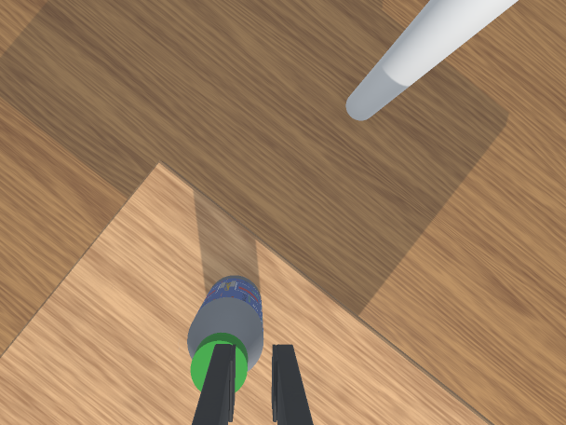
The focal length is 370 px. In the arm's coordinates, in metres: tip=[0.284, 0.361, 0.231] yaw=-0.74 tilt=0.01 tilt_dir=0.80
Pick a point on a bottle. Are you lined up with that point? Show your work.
Bottle: pixel (227, 325)
Where the gripper would land: (255, 278)
Error right in the image ~ -0.016 m
Error up in the image ~ -0.006 m
Image right, in the arm's axes = (cos(yaw), sin(yaw)) = (cos(-0.74), sin(-0.74)) = (0.738, -0.674)
Image up, in the arm's axes = (-sin(yaw), cos(yaw)) = (0.674, 0.738)
Move = error right * image right + error up * image up = -0.016 * (0.738, -0.674) + (-0.006) * (0.674, 0.738) = (-0.016, 0.006) m
Goal = tip + move = (0.284, 0.361) + (-0.016, 0.006) = (0.268, 0.367) m
Distance to move = sqrt((-0.016)**2 + 0.006**2) = 0.017 m
Lined up (within 0.02 m)? 0.017 < 0.02, so yes
